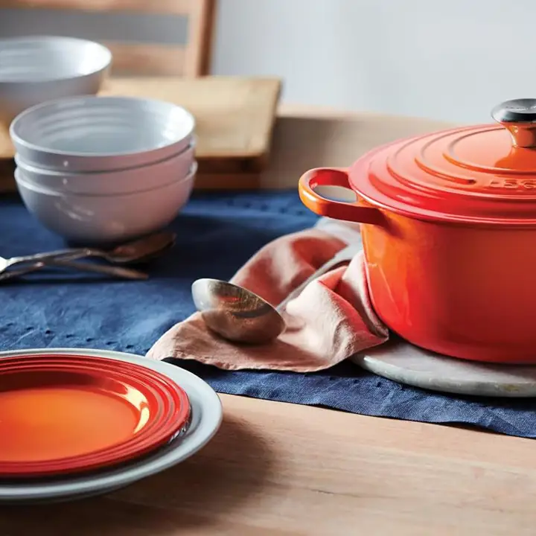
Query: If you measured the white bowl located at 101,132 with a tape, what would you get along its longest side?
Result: 0.17m
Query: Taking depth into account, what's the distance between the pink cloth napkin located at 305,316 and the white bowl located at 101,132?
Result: 0.34m
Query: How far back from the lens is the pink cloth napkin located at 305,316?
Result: 1.33m
